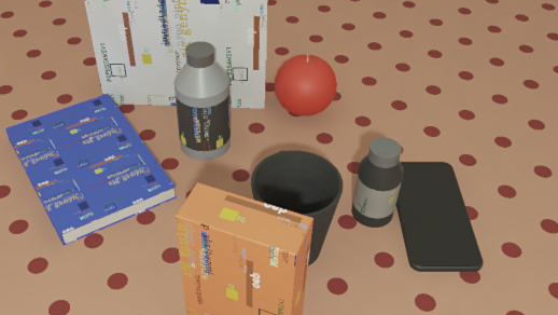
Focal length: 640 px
Is the spot at pixel (277, 175) less than 36 centimeters away from where the picture was taken? Answer: no
Work out which of the spot at pixel (291, 49) and the book at (88, 167) is closer to the camera. Reply in plain English. Answer: Should be the book at (88, 167).
Of the box at (243, 277) and the spot at pixel (194, 4), which lies nearer to the camera? Reply in plain English. Answer: The box at (243, 277), I think.
